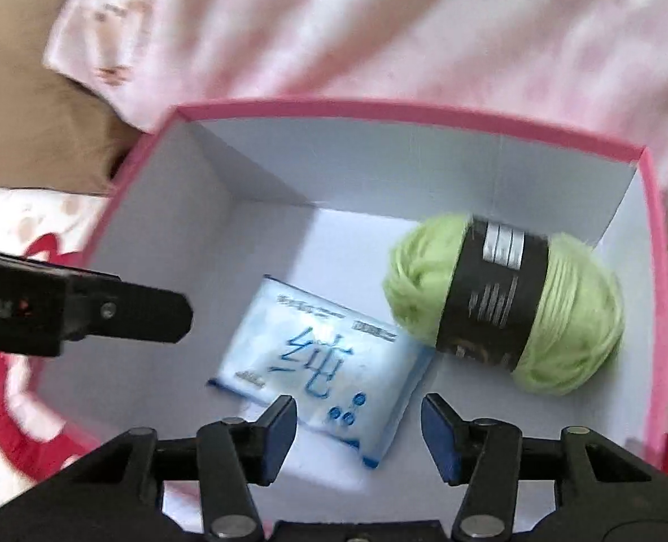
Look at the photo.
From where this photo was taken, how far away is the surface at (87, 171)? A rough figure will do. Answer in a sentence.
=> It's roughly 35cm from the lens.
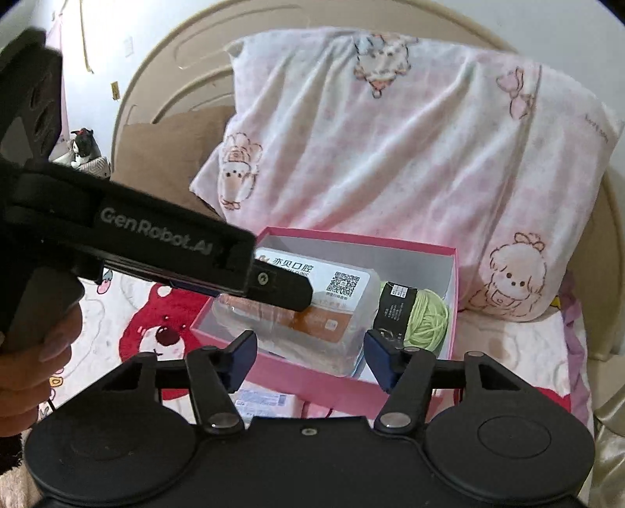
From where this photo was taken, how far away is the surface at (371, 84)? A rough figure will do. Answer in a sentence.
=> It's roughly 31cm from the lens.
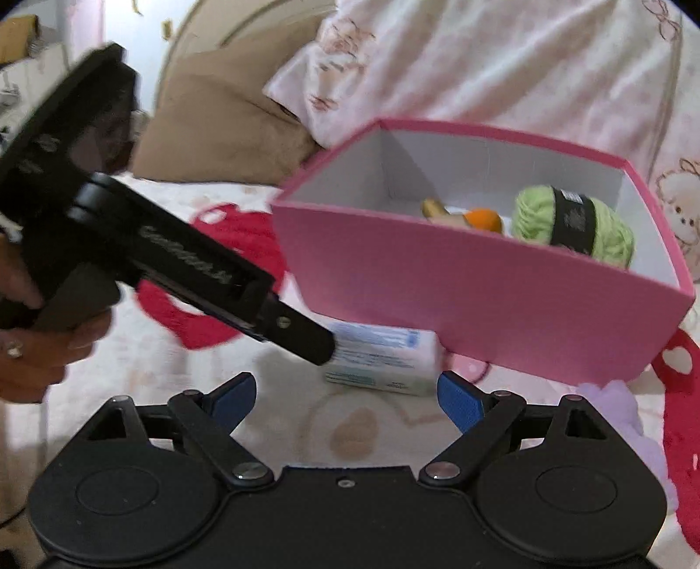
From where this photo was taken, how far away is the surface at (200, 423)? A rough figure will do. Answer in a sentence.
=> It's roughly 7cm from the lens.
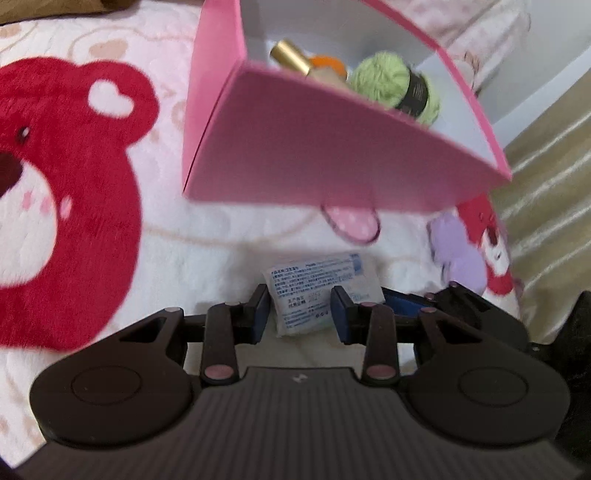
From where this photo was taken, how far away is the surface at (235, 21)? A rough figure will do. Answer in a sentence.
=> It's roughly 7cm from the lens.
